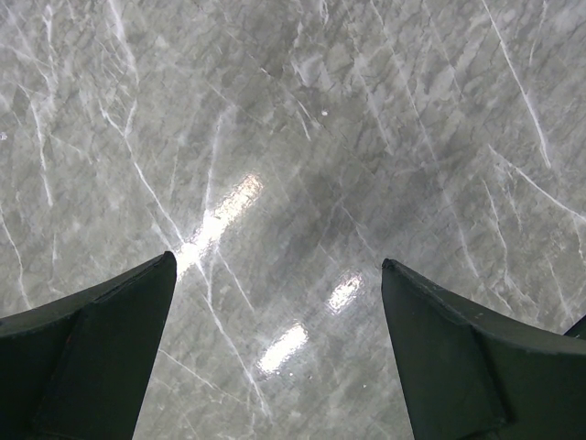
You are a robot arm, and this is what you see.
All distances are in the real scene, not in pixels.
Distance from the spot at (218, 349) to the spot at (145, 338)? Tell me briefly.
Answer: It comes to 7.2 inches.
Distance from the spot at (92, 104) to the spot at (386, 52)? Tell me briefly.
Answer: It comes to 9.1 inches.
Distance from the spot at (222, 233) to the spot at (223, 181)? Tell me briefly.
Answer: It comes to 1.6 inches.
